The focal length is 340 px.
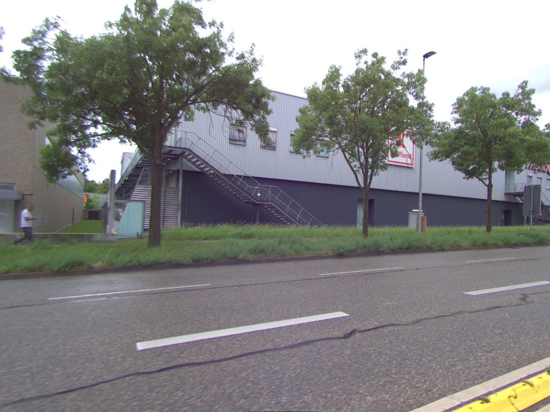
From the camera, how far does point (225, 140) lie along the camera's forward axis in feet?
84.8

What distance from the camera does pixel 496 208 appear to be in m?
42.7

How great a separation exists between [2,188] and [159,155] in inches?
579

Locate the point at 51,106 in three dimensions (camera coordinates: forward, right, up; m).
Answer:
(9.86, -6.30, 2.70)

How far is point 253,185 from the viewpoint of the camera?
26970mm

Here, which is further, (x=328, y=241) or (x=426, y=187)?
(x=426, y=187)

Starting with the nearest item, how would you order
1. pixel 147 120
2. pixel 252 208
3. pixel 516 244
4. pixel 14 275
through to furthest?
pixel 14 275 → pixel 147 120 → pixel 516 244 → pixel 252 208

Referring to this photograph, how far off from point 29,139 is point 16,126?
1.00 m

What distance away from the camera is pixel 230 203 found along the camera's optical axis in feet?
86.2

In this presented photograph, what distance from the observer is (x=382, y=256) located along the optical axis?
485 inches

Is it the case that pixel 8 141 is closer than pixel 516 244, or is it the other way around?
pixel 516 244

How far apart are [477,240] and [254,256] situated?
40.1ft

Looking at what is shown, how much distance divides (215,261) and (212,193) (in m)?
15.0

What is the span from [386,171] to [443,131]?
1774cm

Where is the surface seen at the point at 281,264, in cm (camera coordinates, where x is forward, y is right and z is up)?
(1045, 21, -175)

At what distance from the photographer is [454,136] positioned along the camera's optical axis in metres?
19.2

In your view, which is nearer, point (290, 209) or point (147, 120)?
point (147, 120)

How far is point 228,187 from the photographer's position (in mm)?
25534

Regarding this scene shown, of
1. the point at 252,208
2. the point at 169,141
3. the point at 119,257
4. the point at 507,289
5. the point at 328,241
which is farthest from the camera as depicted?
the point at 252,208

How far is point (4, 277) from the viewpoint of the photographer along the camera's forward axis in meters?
8.74

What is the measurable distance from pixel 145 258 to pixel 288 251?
4854 millimetres

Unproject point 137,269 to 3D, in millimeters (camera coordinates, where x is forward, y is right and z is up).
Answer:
(10045, -4002, -1767)

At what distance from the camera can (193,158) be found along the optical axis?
2374 centimetres
